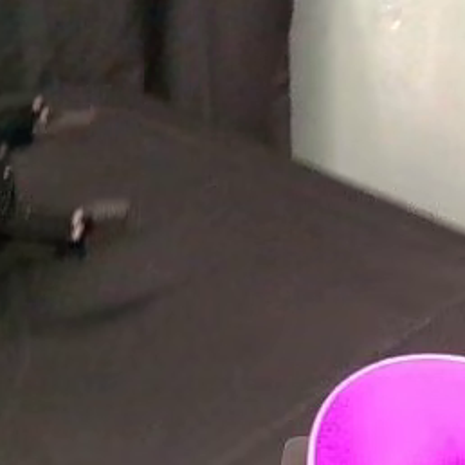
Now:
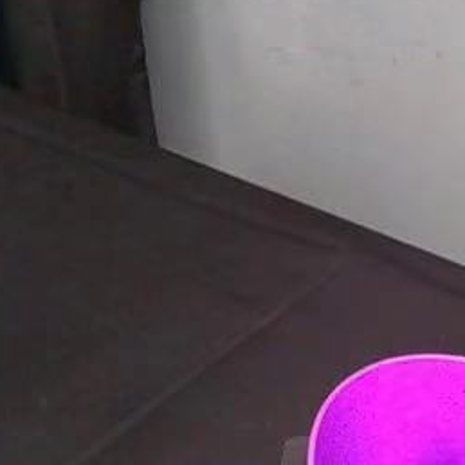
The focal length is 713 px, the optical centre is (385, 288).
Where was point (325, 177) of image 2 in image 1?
[442, 202]
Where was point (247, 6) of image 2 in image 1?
[382, 39]
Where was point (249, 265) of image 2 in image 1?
[402, 276]
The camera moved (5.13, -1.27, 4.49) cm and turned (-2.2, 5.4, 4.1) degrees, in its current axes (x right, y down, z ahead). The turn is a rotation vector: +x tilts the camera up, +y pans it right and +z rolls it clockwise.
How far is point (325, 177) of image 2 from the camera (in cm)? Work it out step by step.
Match in image 1: (442, 202)
Lens distortion: small
With the camera's turn undone = (442, 202) rotated by (2.2, -5.4, -4.1) degrees = (368, 173)
Shift in x = 368 - 325 = 43 px
Pixels from centre = 368 - 385 = -17 px
Depth = (focal length · move right - pixels from centre · move ahead) / shift = (713 · 5.13 - (-17) · 4.49) / 43 = (3657.69 - (-76.33)) / 43 = 3734.02 / 43 = 86.8 cm
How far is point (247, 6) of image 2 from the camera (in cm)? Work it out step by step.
Match in image 1: (382, 39)
Lens distortion: small
With the camera's turn undone = (382, 39) rotated by (2.2, -5.4, -4.1) degrees = (295, 10)
Shift in x = 295 - 247 = 48 px
Pixels from centre = 295 - 385 = -90 px
Depth = (focal length · move right - pixels from centre · move ahead) / shift = (713 · 5.13 - (-90) · 4.49) / 48 = (3657.69 - (-404.1)) / 48 = 4061.79 / 48 = 84.6 cm
